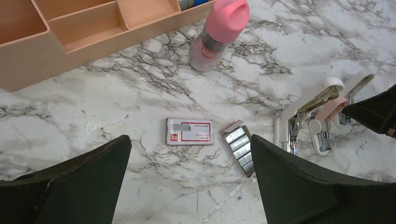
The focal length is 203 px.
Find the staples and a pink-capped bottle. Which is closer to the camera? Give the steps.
Staples: pixel (239, 148), depth ≈ 31.4 cm
Pink-capped bottle: pixel (219, 33), depth ≈ 22.2 cm
Compare the depths: 22.2 < 31.4
Closer: pink-capped bottle
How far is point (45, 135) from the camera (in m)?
0.25
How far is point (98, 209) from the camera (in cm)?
10.0
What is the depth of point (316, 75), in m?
0.40
